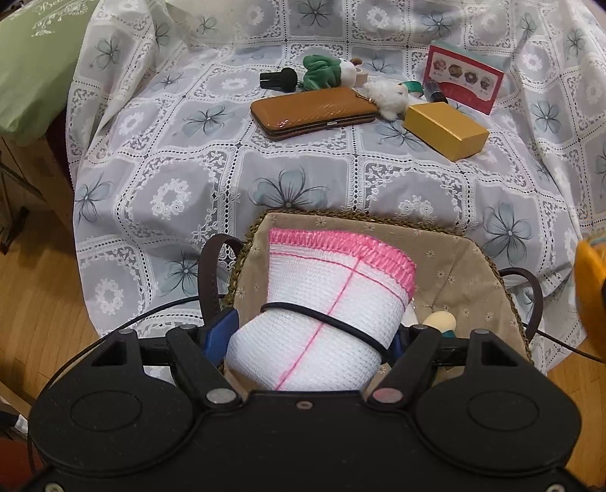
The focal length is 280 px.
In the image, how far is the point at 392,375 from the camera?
0.069m

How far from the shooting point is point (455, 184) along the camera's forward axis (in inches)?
10.15

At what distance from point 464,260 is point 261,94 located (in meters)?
0.345

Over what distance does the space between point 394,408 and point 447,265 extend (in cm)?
25.8

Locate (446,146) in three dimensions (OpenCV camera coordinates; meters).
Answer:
(0.164, -0.118, 0.286)

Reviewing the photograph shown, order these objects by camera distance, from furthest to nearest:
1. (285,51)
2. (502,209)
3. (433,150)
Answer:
(285,51) > (433,150) > (502,209)

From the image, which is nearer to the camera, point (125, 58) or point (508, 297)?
point (508, 297)

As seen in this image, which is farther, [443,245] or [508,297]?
[443,245]

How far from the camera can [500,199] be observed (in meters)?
0.260

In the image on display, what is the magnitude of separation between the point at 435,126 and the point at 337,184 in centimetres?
15.1

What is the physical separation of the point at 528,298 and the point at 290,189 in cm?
32.1

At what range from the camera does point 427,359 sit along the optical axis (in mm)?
76

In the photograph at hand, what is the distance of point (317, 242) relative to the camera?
117mm

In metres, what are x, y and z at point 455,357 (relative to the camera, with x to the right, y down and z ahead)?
(0.053, 0.040, 0.085)

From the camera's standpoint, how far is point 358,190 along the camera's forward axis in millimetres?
259

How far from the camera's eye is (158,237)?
26.5 cm

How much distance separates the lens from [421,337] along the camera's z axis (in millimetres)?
92

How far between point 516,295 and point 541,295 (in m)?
0.116

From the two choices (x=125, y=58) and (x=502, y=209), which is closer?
(x=502, y=209)

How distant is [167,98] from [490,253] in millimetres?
477

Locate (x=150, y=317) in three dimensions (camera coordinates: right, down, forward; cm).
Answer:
(-17.1, 7.8, 27.1)

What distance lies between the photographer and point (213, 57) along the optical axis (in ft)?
1.492

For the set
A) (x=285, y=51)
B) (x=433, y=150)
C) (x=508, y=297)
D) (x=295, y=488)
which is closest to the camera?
(x=295, y=488)
